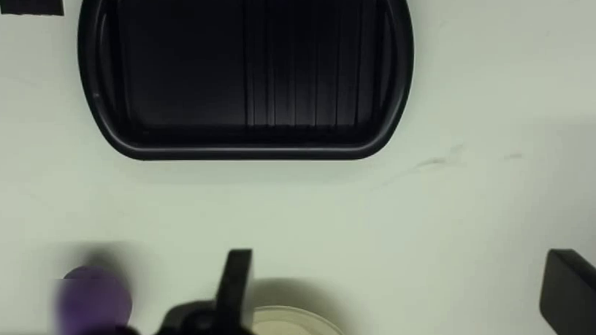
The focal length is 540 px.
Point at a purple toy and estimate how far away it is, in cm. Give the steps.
Location: (94, 299)
Opposite edges: (57, 313), (126, 286)
Apparent size = √((126 - 57)² + (313 - 286)²) = 74 px
True size ≈ 6.3 cm
Depth = focal length × true size / apparent size = 540 × 6.3 / 74 = 46.0 cm
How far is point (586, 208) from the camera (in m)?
0.486
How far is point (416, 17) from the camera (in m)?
0.430
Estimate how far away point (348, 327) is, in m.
0.524
